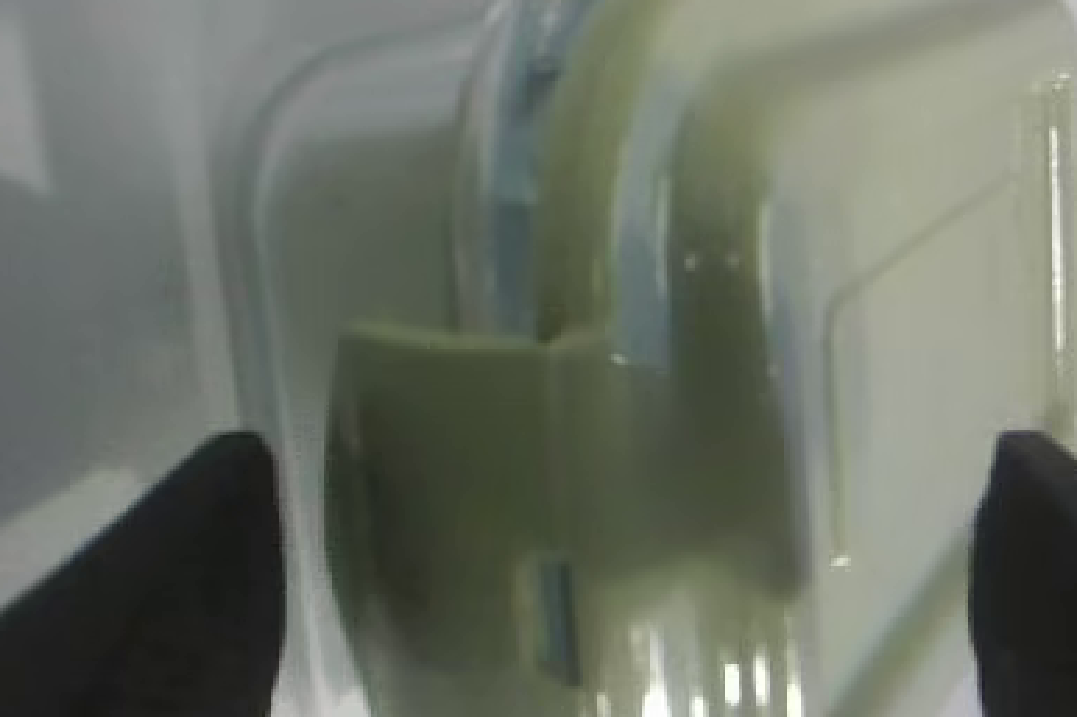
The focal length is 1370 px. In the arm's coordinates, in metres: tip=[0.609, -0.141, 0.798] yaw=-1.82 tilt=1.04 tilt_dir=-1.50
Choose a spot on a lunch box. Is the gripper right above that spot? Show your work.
Lunch box: at (774, 355)
Where the gripper would land: (636, 574)
Error right in the image ≈ 0.005 m
Error up in the image ≈ 0.020 m
Image right, in the arm's axes = (cos(yaw), sin(yaw)) = (cos(-1.82), sin(-1.82)) = (-0.247, -0.969)
Image up, in the arm's axes = (-sin(yaw), cos(yaw)) = (0.969, -0.247)
Move = error right * image right + error up * image up = 0.005 * (-0.247, -0.969) + 0.020 * (0.969, -0.247) = (0.018, -0.010) m
New position = tip + move = (0.609, -0.141) + (0.018, -0.010) = (0.627, -0.151) m
Distance to move = sqrt(0.018^2 + (-0.010)^2) = 0.021 m
Lined up (within 0.02 m)? 0.021 >= 0.02, so no
